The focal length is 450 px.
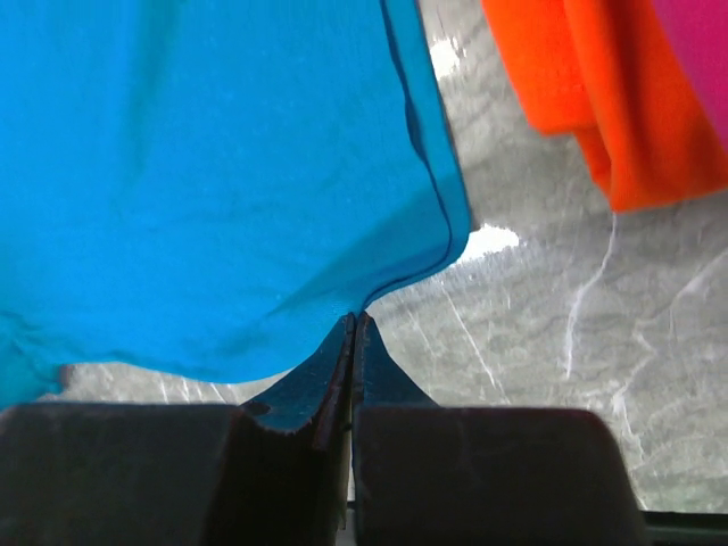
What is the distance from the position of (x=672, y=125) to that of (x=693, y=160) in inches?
0.51

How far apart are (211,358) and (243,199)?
135 millimetres

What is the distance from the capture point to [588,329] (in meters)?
0.184

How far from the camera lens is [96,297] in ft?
1.151

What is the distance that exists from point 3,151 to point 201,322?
0.640ft

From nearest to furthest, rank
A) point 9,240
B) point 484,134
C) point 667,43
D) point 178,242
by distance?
point 667,43
point 484,134
point 178,242
point 9,240

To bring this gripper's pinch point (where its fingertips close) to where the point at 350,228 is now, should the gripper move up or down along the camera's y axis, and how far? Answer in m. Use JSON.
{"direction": "up", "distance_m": 0.039}

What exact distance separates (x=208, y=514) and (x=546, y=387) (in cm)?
20.0

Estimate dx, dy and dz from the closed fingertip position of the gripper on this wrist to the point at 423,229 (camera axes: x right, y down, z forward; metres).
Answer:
(0.028, -0.037, 0.048)

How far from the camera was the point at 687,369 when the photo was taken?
17.3 cm

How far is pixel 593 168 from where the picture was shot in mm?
154

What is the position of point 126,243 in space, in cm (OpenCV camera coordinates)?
(-16.8, -1.8, 30.3)

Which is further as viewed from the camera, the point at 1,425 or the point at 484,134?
the point at 484,134

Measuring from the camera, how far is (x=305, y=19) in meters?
0.183

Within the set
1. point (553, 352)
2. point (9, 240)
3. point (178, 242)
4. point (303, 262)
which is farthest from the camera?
point (9, 240)

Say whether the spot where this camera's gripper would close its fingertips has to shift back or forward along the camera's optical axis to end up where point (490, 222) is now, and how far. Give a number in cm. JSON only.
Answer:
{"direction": "forward", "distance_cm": 3.5}

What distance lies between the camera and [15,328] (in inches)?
16.54

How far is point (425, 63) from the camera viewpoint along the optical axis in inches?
6.63

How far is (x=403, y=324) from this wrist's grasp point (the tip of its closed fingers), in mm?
80

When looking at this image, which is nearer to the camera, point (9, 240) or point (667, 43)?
point (667, 43)

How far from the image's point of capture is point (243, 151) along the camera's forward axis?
226 millimetres

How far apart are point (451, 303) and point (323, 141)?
9.4 cm

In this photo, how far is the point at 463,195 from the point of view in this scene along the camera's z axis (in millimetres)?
183

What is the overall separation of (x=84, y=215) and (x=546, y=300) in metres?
0.306

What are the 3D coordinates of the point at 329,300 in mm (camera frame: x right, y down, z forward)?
(-24, 16, 246)

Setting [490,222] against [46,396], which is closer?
[490,222]

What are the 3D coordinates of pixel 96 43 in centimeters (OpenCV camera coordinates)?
(-15.0, -12.3, 23.9)
